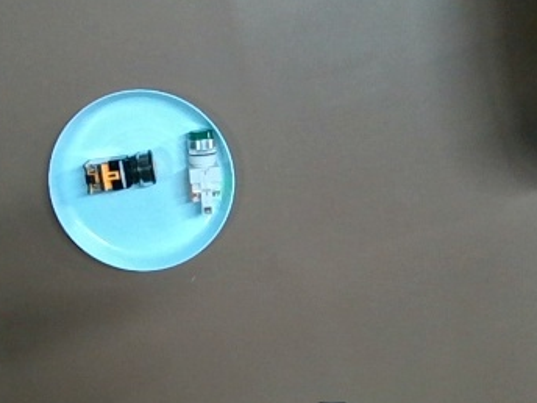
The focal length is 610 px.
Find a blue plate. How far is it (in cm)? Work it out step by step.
Location: (145, 241)
Edge pixels: (75, 114), (207, 246)
Size in the image = sqrt((207 - 75)^2 + (246 - 114)^2) = 187 px
Real size: about 18.5 cm
Depth = focal length * real size / size in the image = 610 * 18.5 / 187 = 60.3 cm
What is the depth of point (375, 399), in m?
0.666
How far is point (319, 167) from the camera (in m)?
0.609
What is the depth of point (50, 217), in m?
0.622
